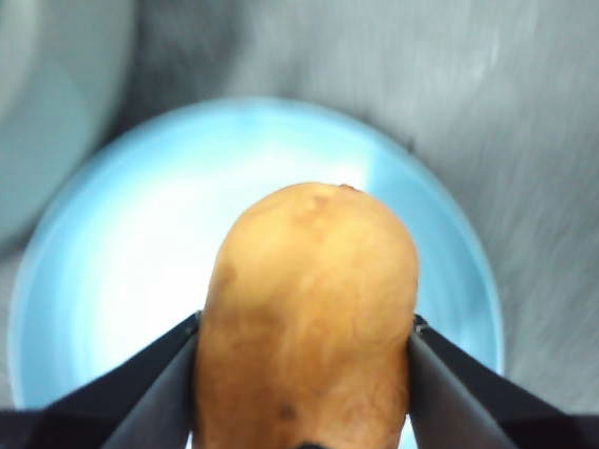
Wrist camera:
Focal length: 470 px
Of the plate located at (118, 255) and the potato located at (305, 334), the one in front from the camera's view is the potato.
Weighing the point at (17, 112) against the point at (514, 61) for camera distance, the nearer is the point at (17, 112).
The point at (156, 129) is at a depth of 205 mm.
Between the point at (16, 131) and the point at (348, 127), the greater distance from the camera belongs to the point at (348, 127).
